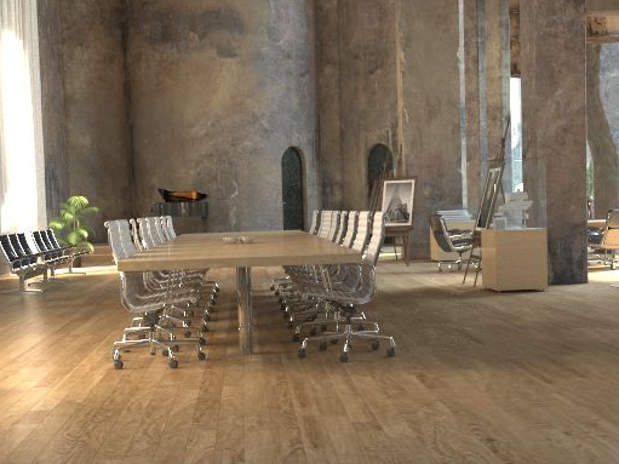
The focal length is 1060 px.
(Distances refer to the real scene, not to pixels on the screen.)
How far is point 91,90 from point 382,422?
22822mm

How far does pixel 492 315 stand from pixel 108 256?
1518 centimetres

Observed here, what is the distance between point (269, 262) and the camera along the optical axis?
6.96m

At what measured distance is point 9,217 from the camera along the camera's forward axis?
736 inches

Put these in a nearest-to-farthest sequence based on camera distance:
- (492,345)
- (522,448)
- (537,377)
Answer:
1. (522,448)
2. (537,377)
3. (492,345)

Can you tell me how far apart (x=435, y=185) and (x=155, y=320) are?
1333 cm

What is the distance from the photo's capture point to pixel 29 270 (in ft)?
50.2

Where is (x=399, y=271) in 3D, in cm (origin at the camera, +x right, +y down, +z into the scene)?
(141, 64, 1684)

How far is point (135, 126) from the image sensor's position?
2769 cm

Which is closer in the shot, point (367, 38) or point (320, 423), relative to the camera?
point (320, 423)

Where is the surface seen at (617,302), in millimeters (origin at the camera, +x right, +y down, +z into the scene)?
(3110, 719, 10918)

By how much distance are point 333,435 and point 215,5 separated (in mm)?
22489

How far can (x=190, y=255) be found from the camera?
756 centimetres

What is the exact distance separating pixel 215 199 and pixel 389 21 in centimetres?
623

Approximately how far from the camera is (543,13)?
13.3 meters

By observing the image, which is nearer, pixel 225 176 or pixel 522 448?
pixel 522 448

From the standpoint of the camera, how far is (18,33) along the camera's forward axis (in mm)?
20324

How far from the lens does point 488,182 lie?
4343 centimetres

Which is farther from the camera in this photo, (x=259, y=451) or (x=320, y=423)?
(x=320, y=423)

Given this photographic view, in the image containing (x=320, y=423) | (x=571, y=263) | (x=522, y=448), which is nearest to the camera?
(x=522, y=448)

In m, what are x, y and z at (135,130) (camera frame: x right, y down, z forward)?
(-4.55, -2.64, 27.71)

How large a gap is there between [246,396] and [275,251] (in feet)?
6.01

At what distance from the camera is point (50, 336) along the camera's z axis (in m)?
9.40
